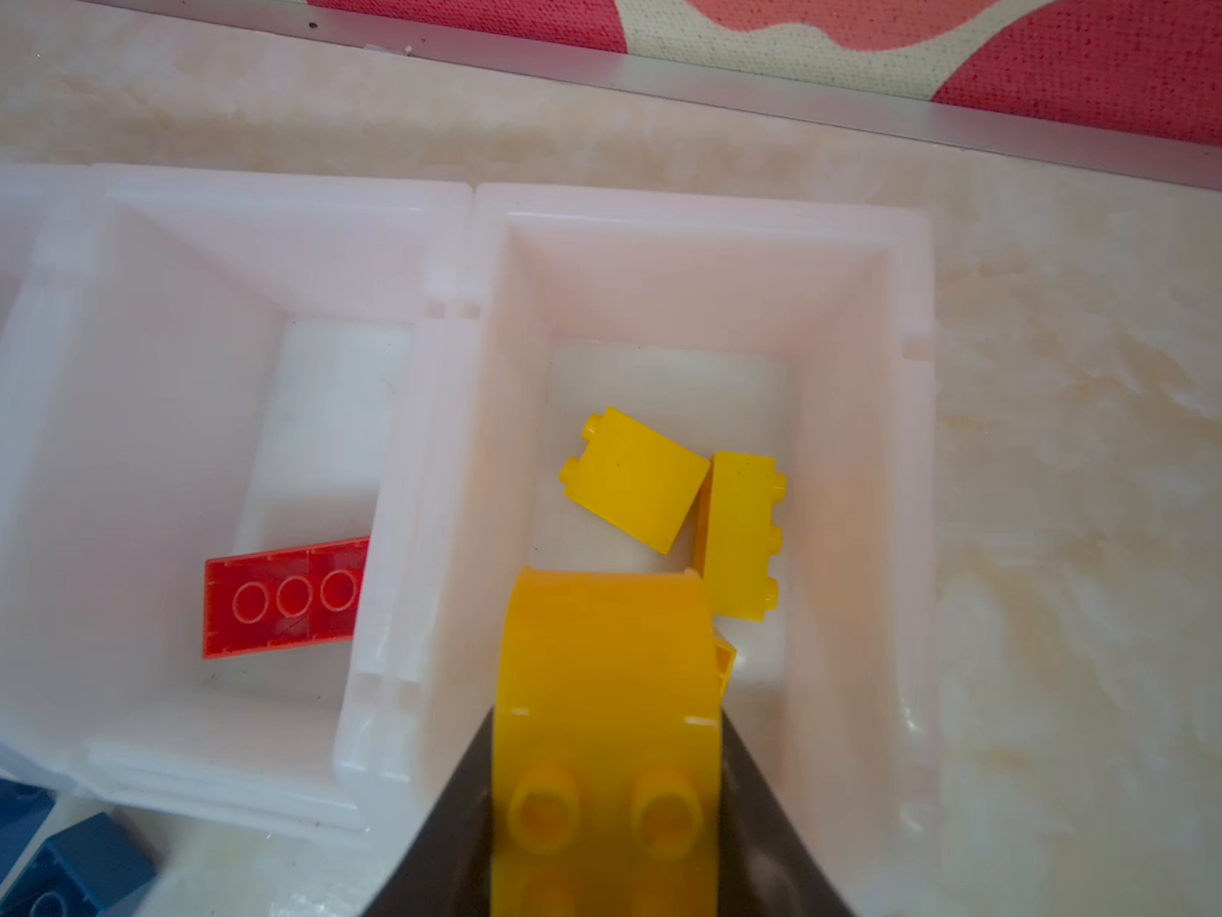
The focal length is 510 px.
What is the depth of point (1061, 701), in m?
0.175
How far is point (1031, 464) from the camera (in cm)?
19.1
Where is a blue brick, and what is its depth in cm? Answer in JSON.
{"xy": [87, 873], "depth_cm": 17.1}
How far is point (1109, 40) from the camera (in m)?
0.203
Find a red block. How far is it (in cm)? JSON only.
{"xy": [281, 600], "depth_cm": 17.8}
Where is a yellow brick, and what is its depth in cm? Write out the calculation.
Position in the image: (637, 475)
Edge pixels: (584, 451), (689, 509)
Span in the image = √((689 − 584)² + (509 − 451)²) = 120 px
True span ≈ 3.8 cm
Depth = focal length × true span / span in the image = 510 × 3.8 / 120 = 16.1 cm
